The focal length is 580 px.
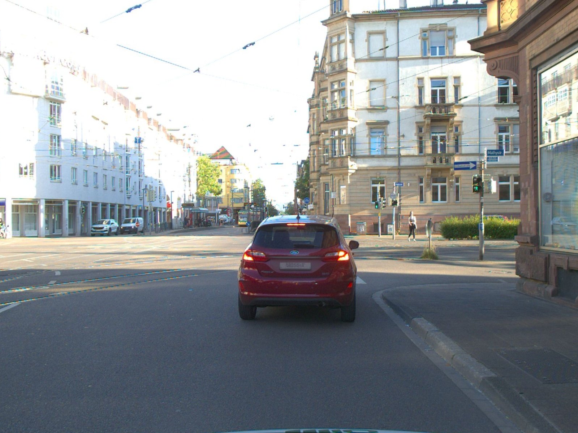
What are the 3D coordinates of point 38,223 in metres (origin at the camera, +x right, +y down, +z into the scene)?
(-24.63, 0.69, 57.95)

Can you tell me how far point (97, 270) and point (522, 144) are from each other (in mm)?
11949

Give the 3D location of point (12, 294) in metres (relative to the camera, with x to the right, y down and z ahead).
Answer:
(-5.52, 1.50, 11.80)

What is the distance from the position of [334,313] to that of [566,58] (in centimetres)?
546

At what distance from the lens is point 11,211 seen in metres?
52.3

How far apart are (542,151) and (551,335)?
4.54m

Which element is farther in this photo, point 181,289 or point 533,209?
point 181,289

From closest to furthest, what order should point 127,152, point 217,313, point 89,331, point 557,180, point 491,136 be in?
point 89,331, point 217,313, point 557,180, point 491,136, point 127,152

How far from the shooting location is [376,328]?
25.7 feet

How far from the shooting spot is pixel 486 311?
8.45 meters

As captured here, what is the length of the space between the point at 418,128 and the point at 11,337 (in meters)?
44.6

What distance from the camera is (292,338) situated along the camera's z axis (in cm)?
747

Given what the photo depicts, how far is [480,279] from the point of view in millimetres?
14640

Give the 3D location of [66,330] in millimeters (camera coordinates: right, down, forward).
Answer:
(-2946, 1440, 7804)

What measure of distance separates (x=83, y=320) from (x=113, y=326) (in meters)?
0.71

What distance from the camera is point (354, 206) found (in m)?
49.5

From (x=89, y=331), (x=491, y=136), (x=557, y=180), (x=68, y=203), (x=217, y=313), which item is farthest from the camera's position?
(x=68, y=203)

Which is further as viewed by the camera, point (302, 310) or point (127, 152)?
point (127, 152)

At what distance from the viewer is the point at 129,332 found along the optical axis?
7.60 meters

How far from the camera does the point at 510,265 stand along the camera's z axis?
17.9m

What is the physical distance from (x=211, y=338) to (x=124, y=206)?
7281cm

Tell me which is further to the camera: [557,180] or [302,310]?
[557,180]

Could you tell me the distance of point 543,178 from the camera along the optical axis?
1021cm
